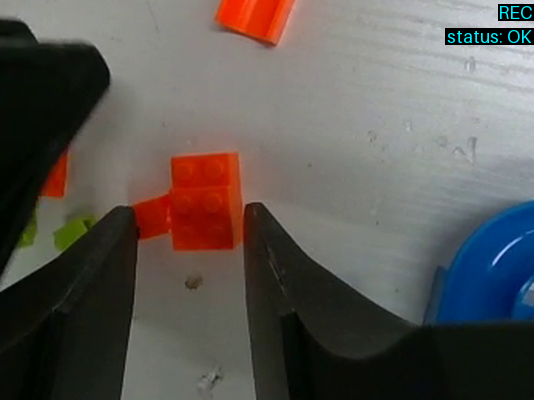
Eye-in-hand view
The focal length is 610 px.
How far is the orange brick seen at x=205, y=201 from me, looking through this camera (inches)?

Approximately 5.9in

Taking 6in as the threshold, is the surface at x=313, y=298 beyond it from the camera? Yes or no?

No

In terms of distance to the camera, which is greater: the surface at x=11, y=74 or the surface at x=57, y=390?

The surface at x=11, y=74

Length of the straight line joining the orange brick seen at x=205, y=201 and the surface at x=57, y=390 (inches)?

Approximately 3.2in

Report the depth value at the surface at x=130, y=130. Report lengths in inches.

Approximately 6.5in

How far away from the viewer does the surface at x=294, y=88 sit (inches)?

Approximately 6.2in

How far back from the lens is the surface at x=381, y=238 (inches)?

Approximately 6.2in

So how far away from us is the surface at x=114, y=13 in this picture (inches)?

Approximately 6.4in

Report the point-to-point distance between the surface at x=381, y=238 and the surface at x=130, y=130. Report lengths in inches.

Approximately 2.9in

